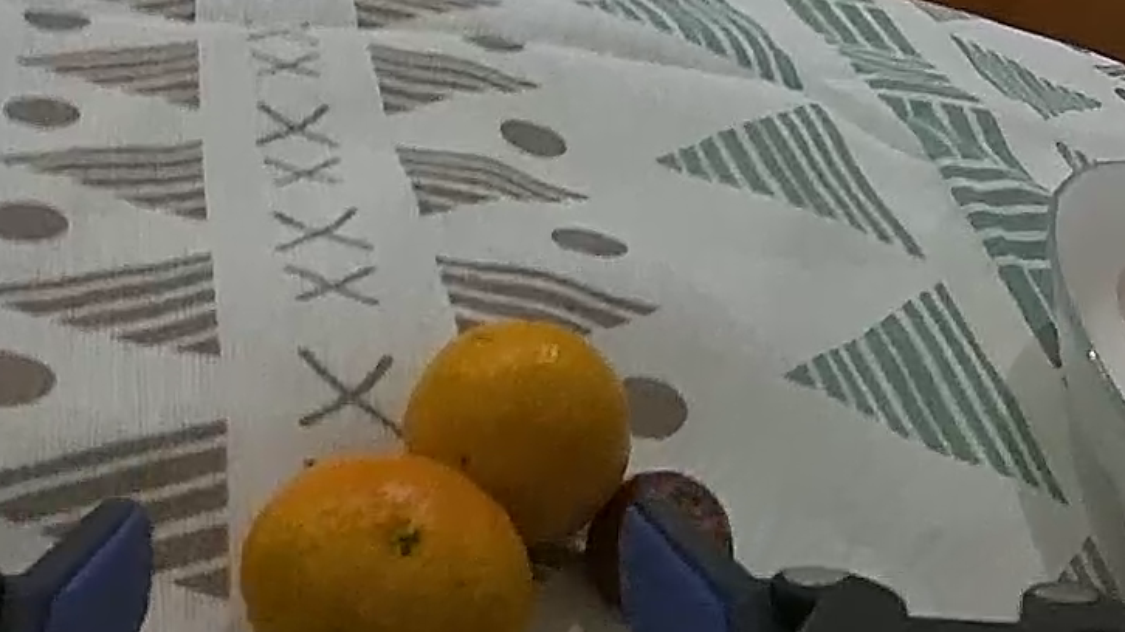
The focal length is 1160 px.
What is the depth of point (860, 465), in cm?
22.9
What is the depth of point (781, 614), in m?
0.103
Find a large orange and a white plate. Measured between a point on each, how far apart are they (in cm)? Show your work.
Large orange: at (381, 572), depth ≈ 15.3 cm
White plate: at (1113, 216), depth ≈ 29.0 cm
Offset in the image plane ≈ 21.8 cm
Depth offset = 29.0 - 15.3 = 13.7 cm
Total distance = √(offset in the image plane² + depth offset²) = √(21.8² + 13.7²) = 25.7 cm
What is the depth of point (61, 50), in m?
0.290
